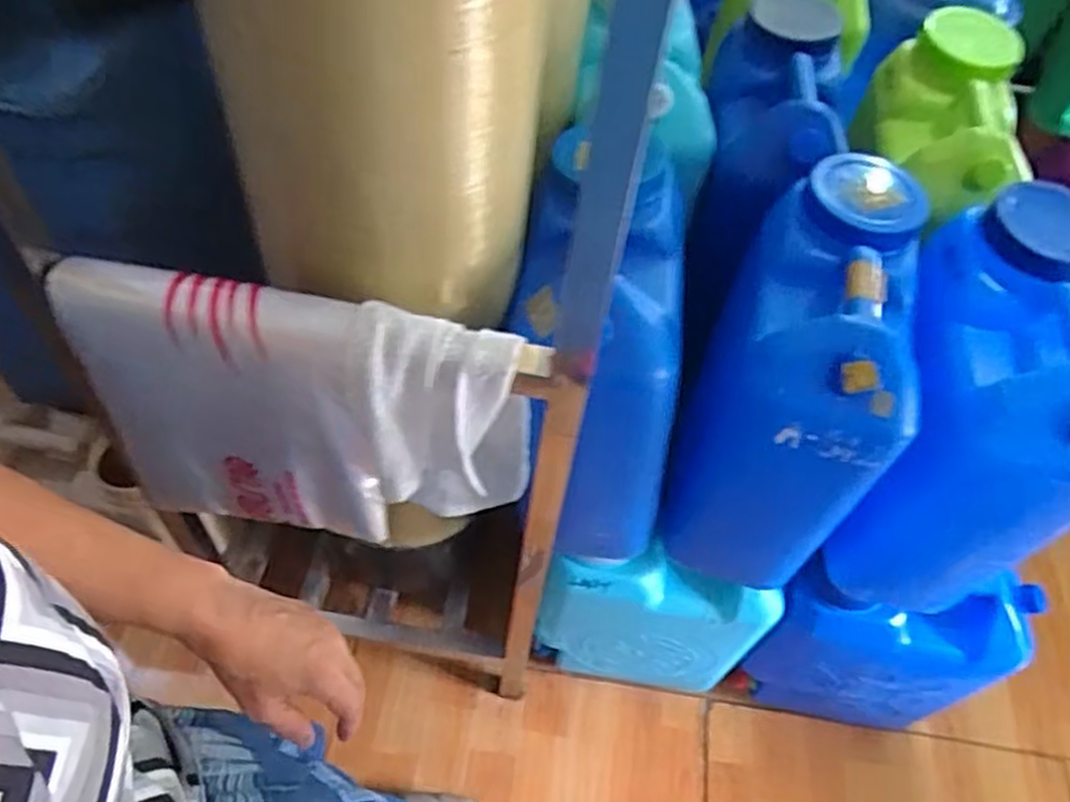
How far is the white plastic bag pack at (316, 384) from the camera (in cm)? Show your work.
Edges: (62, 331), (528, 405)
Actual size: about 40.5 cm
Size in pixels = sqrt((528 - 62)^2 + (405 - 331)^2) = 472 px
Focal length: about 780 px
Distance from the camera = focal length * actual size / size in pixels = 780 * 40.5 / 472 = 66.9 cm
